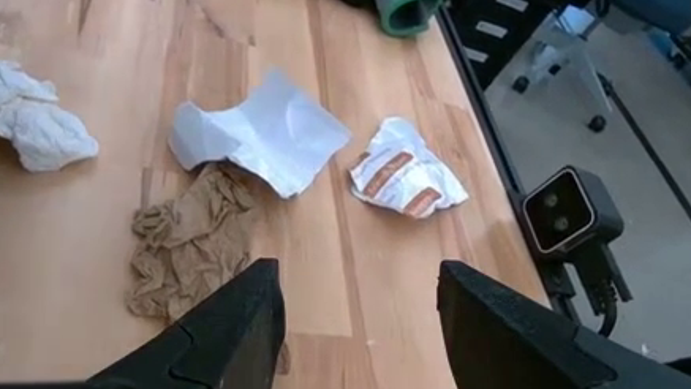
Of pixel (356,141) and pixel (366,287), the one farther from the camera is pixel (356,141).
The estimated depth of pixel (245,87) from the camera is 32 cm.
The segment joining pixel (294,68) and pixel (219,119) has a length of 10 cm.
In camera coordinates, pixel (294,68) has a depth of 36 cm.
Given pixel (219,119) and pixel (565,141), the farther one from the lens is pixel (565,141).
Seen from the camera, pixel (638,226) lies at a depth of 202 cm.
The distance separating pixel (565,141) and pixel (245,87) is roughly 213 cm.
